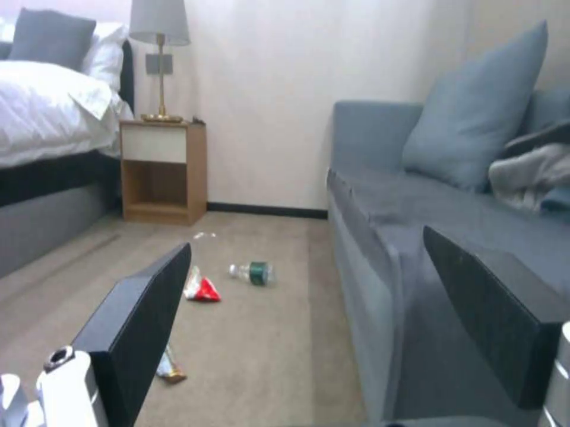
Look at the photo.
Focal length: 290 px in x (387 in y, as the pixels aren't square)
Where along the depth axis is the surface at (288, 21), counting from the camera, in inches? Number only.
70.6
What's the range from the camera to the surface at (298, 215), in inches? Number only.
77.9
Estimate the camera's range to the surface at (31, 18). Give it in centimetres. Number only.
154.2
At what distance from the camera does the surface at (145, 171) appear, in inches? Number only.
74.1
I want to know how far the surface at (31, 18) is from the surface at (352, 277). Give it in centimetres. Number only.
194.2
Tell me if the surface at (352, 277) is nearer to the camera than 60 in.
yes
